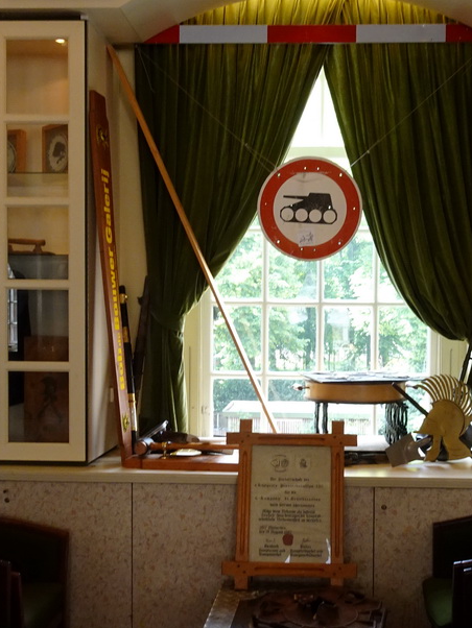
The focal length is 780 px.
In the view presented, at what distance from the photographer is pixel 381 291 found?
4.26 meters

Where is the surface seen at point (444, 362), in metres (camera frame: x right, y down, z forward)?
(1.13, 0.26, 4.19)

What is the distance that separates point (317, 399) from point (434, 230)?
110cm

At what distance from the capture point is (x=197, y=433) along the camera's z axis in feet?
14.4

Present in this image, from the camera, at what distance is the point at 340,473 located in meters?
3.55

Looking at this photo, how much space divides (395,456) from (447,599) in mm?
742

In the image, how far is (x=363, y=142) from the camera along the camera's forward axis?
13.3ft

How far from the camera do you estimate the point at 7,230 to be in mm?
3795

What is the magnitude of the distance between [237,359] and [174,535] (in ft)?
3.66

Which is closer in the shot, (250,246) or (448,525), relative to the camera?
(448,525)

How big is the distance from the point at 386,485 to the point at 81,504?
1.42 metres

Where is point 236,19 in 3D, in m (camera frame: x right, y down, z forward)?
(0.01, -1.55, 4.18)

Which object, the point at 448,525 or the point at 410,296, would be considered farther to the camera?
the point at 410,296

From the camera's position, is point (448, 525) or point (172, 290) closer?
point (448, 525)

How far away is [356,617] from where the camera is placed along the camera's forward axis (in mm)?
2984

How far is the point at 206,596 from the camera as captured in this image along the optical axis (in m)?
3.64

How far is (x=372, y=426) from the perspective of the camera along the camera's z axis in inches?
170

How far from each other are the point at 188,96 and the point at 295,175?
0.87 metres

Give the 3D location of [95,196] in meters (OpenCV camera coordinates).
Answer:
(-0.66, -0.56, 3.80)

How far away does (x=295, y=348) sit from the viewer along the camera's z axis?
432 centimetres

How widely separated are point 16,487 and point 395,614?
1.86m
